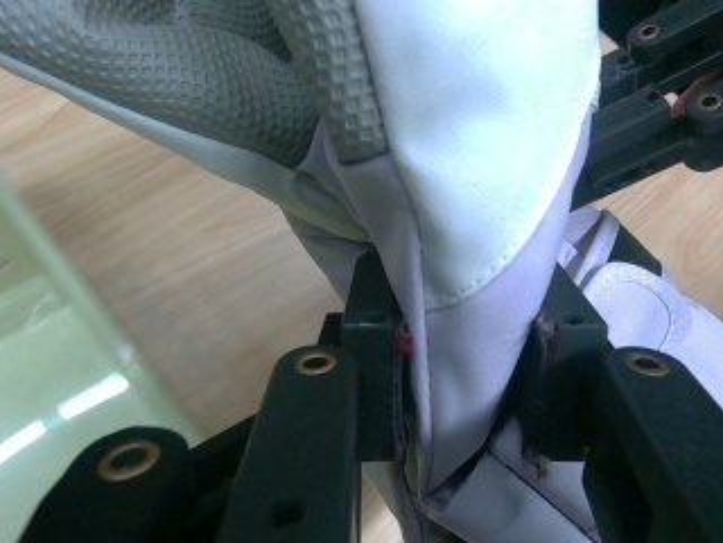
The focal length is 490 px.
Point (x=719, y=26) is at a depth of 0.124m.
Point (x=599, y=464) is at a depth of 0.069m.
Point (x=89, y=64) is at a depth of 0.088m.
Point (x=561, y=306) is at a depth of 0.078m.
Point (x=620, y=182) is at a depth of 0.123m.
